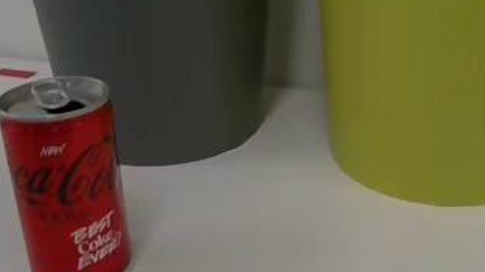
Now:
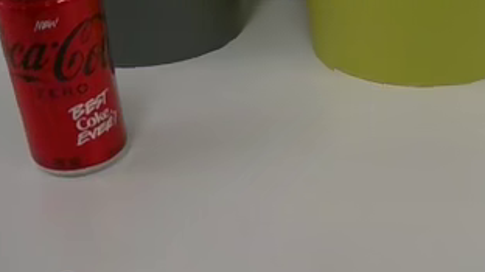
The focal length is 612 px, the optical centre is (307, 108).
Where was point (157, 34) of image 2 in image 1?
[173, 134]
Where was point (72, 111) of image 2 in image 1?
[74, 234]
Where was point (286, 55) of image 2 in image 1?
[304, 159]
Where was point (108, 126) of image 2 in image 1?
[111, 248]
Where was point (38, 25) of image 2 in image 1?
[44, 151]
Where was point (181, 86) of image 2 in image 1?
[193, 191]
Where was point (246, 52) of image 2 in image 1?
[263, 153]
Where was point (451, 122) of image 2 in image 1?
[472, 251]
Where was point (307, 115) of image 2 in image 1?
[320, 235]
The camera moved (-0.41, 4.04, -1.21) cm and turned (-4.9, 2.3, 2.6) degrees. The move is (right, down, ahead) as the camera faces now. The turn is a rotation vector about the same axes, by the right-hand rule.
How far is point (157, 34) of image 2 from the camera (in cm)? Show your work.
Same point in image 1: (173, 134)
Lens distortion: small
Without the rotation = (173, 134) rotated by (4.9, -2.3, -2.6) degrees = (147, 88)
Shift in y = 88 - 34 = 54 px
Pixels from centre = 88 - 108 = -20 px
Depth = (focal length × move down - pixels from centre × move ahead) / shift = (612 × 4.04 - (-20) × (-1.21)) / 54 = (2472.48 - 24.2) / 54 = 2448.28 / 54 = 45.3 cm
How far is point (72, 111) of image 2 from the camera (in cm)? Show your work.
Same point in image 1: (74, 234)
Lens distortion: small
Without the rotation = (74, 234) rotated by (4.9, -2.3, -2.6) degrees = (54, 193)
Shift in y = 193 - 111 = 82 px
Pixels from centre = 193 - 108 = 85 px
Depth = (focal length × move down - pixels from centre × move ahead) / shift = (612 × 4.04 - 85 × (-1.21)) / 82 = (2472.48 - (-102.85)) / 82 = 2575.33 / 82 = 31.4 cm
